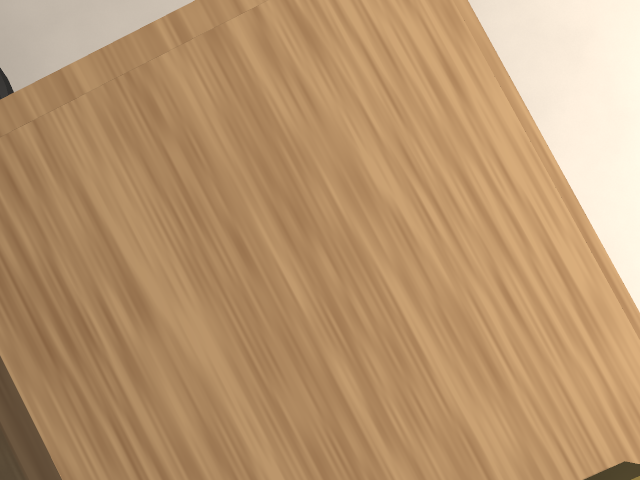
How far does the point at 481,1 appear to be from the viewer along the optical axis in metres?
0.896

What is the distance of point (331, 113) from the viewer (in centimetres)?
42.5

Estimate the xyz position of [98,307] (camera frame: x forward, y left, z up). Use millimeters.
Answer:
(419, 65, -20)

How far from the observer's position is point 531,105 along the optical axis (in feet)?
2.917

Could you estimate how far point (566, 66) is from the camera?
0.892 meters

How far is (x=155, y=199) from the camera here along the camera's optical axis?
1.385ft

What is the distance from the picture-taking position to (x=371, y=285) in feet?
1.376

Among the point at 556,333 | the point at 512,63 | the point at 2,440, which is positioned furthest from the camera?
the point at 512,63

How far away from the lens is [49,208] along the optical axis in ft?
1.384

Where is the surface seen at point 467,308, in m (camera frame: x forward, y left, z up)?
(0.419, -0.044, -0.020)

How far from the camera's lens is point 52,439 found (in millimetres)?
414

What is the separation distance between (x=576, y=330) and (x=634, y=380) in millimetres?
22

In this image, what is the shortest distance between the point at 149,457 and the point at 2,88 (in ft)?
1.607

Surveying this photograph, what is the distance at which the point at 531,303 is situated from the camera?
1.375 feet

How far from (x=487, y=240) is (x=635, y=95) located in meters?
0.500

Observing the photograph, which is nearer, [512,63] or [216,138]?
[216,138]

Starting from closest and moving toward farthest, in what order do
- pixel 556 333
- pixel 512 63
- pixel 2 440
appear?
pixel 556 333 → pixel 2 440 → pixel 512 63

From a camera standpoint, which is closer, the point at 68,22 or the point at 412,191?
the point at 412,191

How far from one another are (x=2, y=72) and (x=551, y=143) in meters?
0.344

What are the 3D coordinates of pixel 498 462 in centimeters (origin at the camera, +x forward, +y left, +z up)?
(41.4, -5.2, -6.5)

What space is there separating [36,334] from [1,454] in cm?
18.6

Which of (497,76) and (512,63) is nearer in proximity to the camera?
(497,76)
